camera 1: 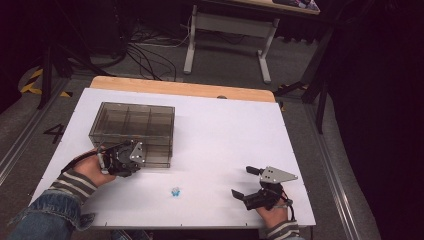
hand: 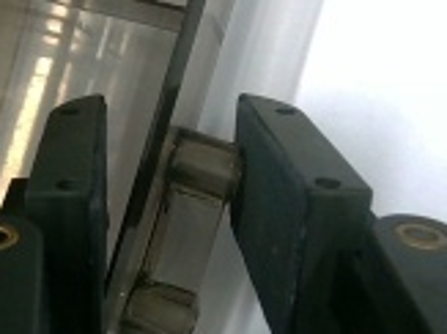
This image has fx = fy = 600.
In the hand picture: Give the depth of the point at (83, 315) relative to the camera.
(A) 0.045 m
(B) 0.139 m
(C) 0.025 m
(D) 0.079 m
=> D
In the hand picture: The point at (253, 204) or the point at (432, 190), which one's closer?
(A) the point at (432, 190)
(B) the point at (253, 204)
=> B
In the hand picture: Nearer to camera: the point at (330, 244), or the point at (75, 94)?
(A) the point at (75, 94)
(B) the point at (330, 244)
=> B
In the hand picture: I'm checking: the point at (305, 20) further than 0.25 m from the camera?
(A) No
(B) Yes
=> A
